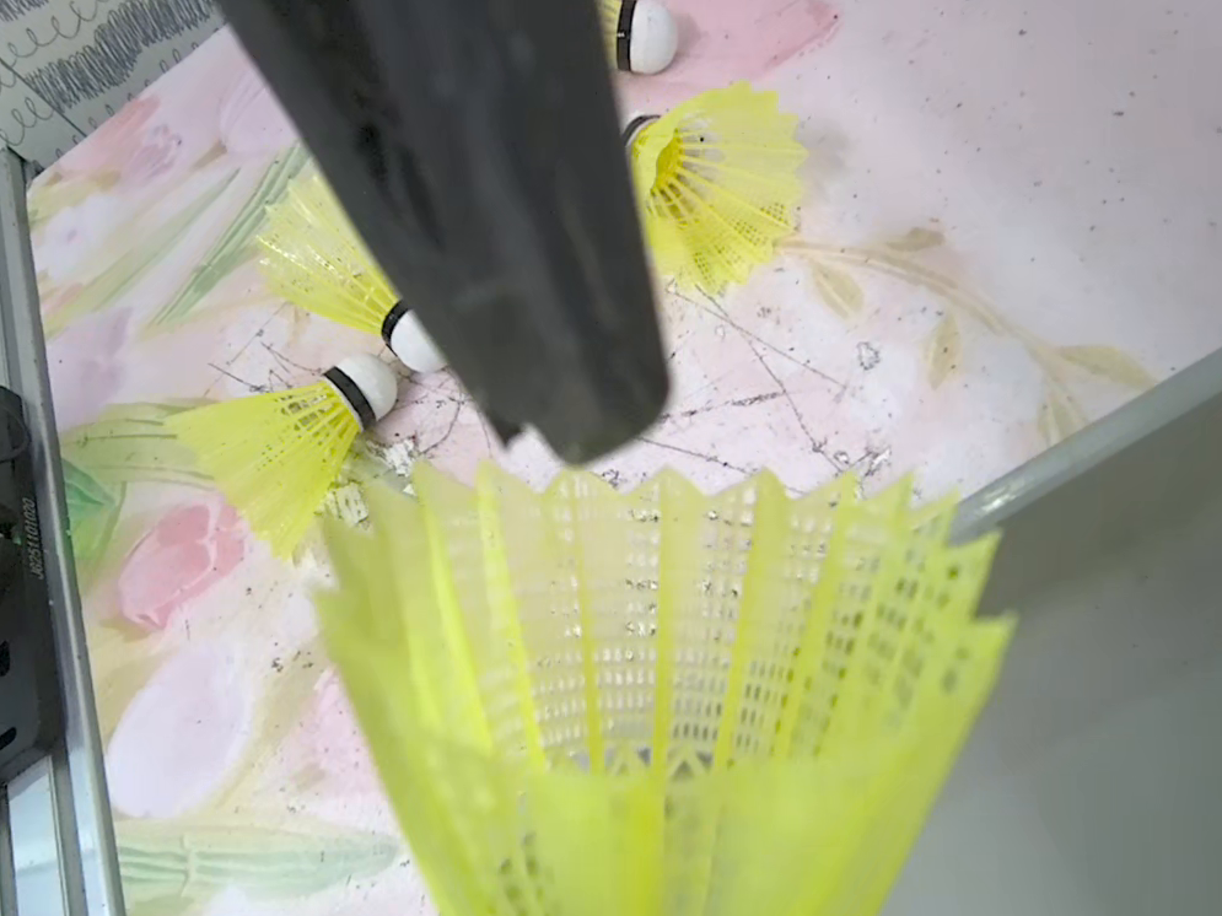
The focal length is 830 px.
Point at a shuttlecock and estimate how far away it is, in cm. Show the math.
Pixel: (270, 441)
Edge pixels: (222, 493), (382, 362)
Apparent size = √((382 - 222)² + (493 - 362)²) = 207 px
Physical size ≈ 7.4 cm
Depth = focal length · physical size / apparent size = 830 · 7.4 / 207 = 29.7 cm
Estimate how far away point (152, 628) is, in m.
0.34
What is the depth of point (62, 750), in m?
0.33
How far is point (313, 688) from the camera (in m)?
0.30
